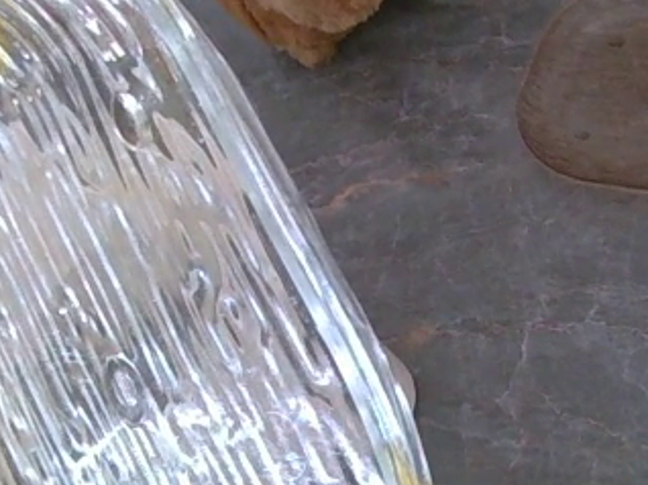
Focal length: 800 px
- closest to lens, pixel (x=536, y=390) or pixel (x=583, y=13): pixel (x=536, y=390)
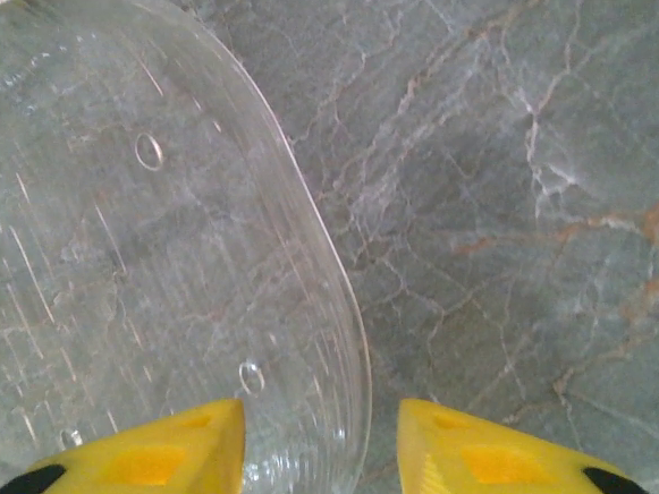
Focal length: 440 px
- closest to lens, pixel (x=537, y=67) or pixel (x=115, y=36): pixel (x=537, y=67)
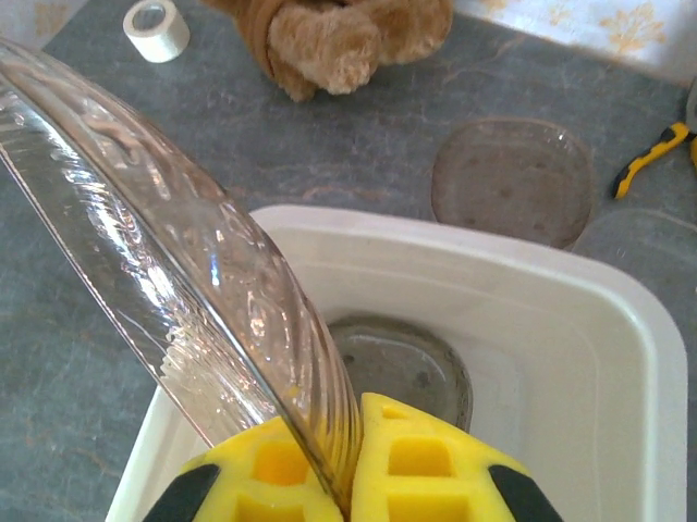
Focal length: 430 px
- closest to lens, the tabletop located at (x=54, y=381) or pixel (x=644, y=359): pixel (x=644, y=359)
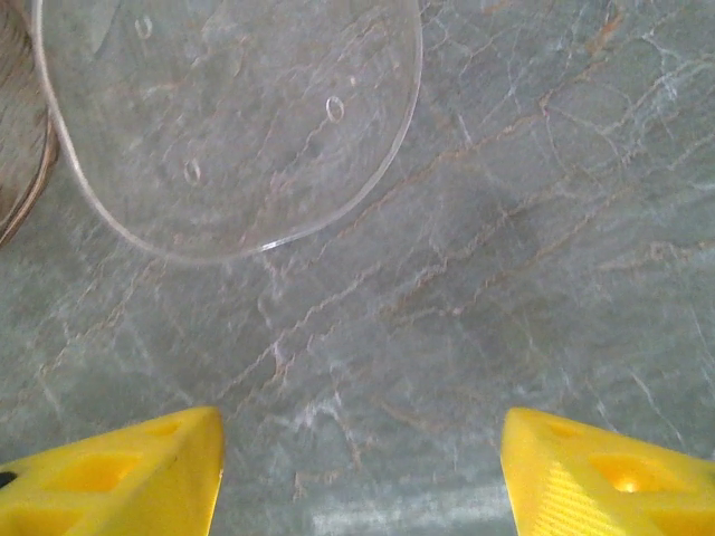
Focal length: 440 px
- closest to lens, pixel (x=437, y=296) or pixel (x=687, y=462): pixel (x=687, y=462)
